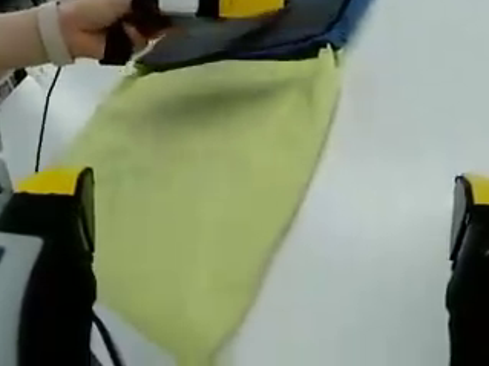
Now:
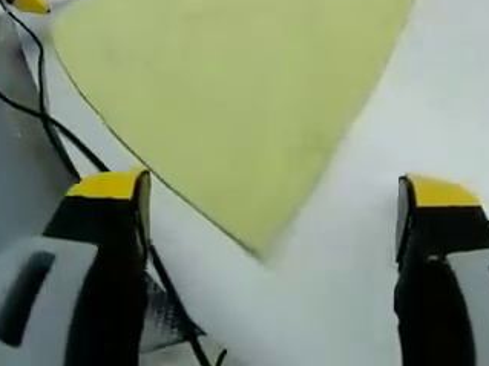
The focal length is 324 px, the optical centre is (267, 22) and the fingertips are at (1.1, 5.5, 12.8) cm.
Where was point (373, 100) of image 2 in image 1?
[296, 224]
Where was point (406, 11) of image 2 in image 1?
[325, 131]
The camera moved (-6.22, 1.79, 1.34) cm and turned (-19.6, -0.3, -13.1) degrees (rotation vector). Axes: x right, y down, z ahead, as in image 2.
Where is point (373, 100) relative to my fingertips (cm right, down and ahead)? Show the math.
Same point in image 1: (296, 224)
Lens distortion: too large to triangulate
Depth ≈ 15.1 cm
Right of the camera ≈ 5.2 cm
Down from the camera ≈ 3.8 cm
From the fingertips = (right, down, depth) - fingertips = (5.2, 3.8, 15.1) - (1.1, 5.5, 12.8) = (4.1, -1.7, 2.3) cm
Between the fingers? no
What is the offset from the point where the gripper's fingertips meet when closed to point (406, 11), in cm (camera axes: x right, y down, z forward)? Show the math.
Same point in image 1: (325, 131)
Lens distortion: too large to triangulate
Depth ≈ 19.0 cm
Right of the camera ≈ 8.8 cm
Down from the camera ≈ -0.7 cm
From the fingertips = (right, down, depth) - fingertips = (8.8, -0.7, 19.0) - (1.1, 5.5, 12.8) = (7.7, -6.2, 6.2) cm
Between the fingers? no
